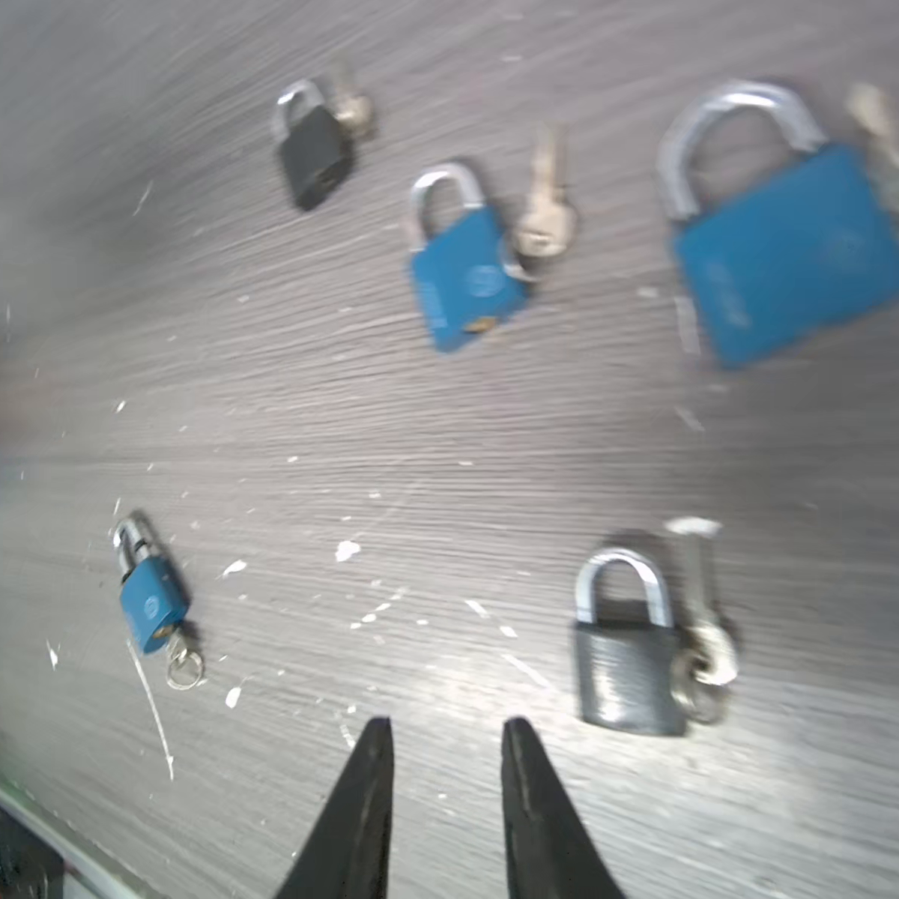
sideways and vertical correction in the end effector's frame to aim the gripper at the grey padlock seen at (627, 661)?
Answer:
Move the gripper 54 millimeters to the right and 31 millimeters down.
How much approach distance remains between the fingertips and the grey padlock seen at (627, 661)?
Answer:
45 millimeters forward.
